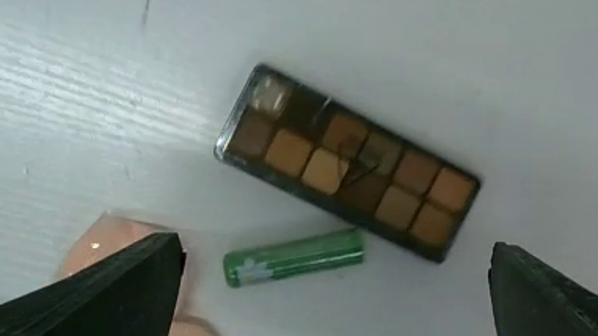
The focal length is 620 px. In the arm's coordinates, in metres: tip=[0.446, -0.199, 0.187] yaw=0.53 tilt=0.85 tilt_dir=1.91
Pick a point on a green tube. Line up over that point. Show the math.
Green tube: at (293, 258)
Going straight down, the gripper lands at: (272, 199)
Gap right in the image ≈ 0.011 m
Gap up in the image ≈ -0.029 m
Image right, in the arm's axes = (cos(yaw), sin(yaw)) = (cos(0.53), sin(0.53)) = (0.863, 0.506)
Image up, in the arm's axes = (-sin(yaw), cos(yaw)) = (-0.506, 0.863)
Move = gap right · image right + gap up · image up = 0.011 · (0.863, 0.506) + (-0.029) · (-0.506, 0.863) = (0.024, -0.019) m
Goal = tip + move = (0.446, -0.199) + (0.024, -0.019) = (0.470, -0.218) m
Distance to move = √(0.024² + (-0.019)²) = 0.031 m
Already lined up (within 0.02 m)? 0.031 ≥ 0.02, so no
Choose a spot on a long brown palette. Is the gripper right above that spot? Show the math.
Long brown palette: at (347, 162)
Going straight down, the gripper lands at: (272, 199)
Gap right in the image ≈ 0.038 m
Gap up in the image ≈ 0.019 m
Image right, in the arm's axes = (cos(yaw), sin(yaw)) = (cos(0.53), sin(0.53)) = (0.863, 0.506)
Image up, in the arm's axes = (-sin(yaw), cos(yaw)) = (-0.506, 0.863)
Move = gap right · image right + gap up · image up = 0.038 · (0.863, 0.506) + 0.019 · (-0.506, 0.863) = (0.023, 0.036) m
Goal = tip + move = (0.446, -0.199) + (0.023, 0.036) = (0.469, -0.163) m
Distance to move = √(0.023² + 0.036²) = 0.043 m
Lined up (within 0.02 m)? 0.043 ≥ 0.02, so no
